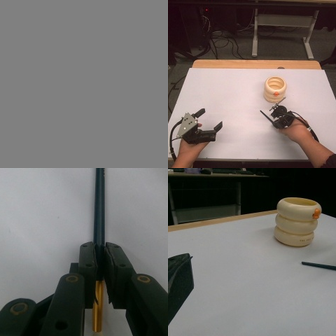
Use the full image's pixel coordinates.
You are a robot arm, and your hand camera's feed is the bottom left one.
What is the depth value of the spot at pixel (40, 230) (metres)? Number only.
0.110

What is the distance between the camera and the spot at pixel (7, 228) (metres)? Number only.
0.110

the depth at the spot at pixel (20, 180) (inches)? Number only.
4.3

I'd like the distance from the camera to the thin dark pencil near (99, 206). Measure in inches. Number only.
4.2

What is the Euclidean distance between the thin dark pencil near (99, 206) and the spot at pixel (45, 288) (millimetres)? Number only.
69

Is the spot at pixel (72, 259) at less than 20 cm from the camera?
Yes.

